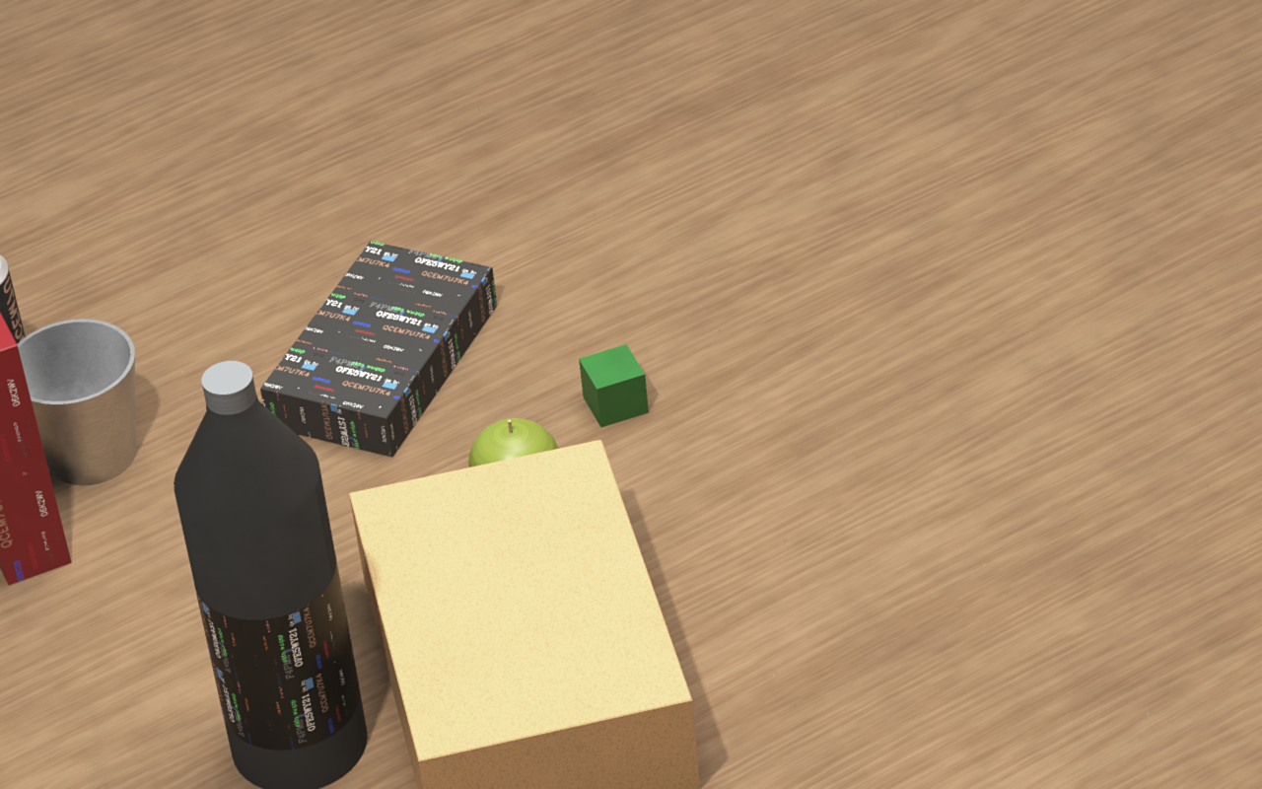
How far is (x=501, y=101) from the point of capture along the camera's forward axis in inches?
108.29

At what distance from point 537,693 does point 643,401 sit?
359mm

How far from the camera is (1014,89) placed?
8.898 feet

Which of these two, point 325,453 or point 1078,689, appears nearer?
point 1078,689

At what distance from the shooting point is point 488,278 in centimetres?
253.2

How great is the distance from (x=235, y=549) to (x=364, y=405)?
37.2 cm

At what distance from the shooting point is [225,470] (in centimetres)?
204.9

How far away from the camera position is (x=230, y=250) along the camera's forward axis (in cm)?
263.3

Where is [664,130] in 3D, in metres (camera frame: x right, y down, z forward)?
(0.026, -0.205, 2.705)

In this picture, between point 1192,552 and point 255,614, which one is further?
point 1192,552

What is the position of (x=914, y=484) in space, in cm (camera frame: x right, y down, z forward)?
(19.4, 6.2, 238.1)

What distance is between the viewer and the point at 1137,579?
2.296 meters

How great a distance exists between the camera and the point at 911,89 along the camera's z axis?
8.931 ft

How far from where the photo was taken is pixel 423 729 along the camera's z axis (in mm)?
2129

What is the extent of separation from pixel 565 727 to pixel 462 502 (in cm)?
21.8

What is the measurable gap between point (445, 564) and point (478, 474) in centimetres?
8.6

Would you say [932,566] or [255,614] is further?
[932,566]
